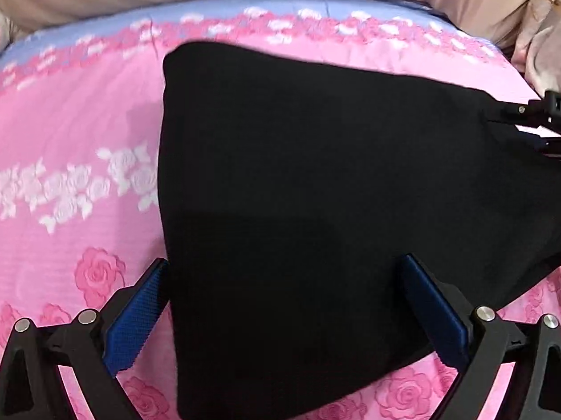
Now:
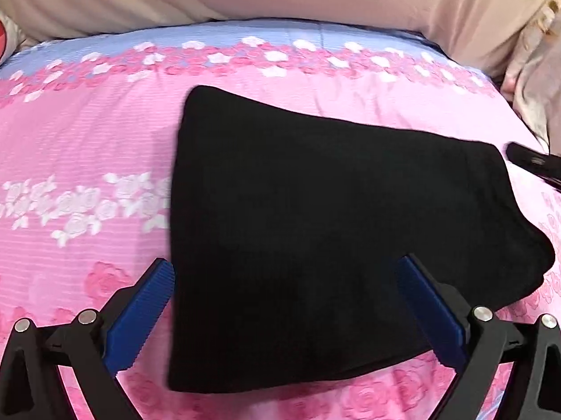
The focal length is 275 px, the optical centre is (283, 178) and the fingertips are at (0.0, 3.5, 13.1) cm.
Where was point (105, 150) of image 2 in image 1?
[98, 127]
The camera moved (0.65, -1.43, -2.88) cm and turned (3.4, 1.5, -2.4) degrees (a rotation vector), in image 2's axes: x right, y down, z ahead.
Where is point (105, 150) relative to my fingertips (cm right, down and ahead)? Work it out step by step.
Same point in image 1: (98, 127)
Lens distortion: too large to triangulate
Depth by eye ~ 23.3 cm
Right of the camera ~ -17.8 cm
Down from the camera ~ -2.7 cm
From the fingertips = (right, down, depth) - fingertips = (-17.8, -2.7, 23.3) - (0.0, 3.5, 13.1) = (-17.8, -6.2, 10.2) cm
Between the fingers? no
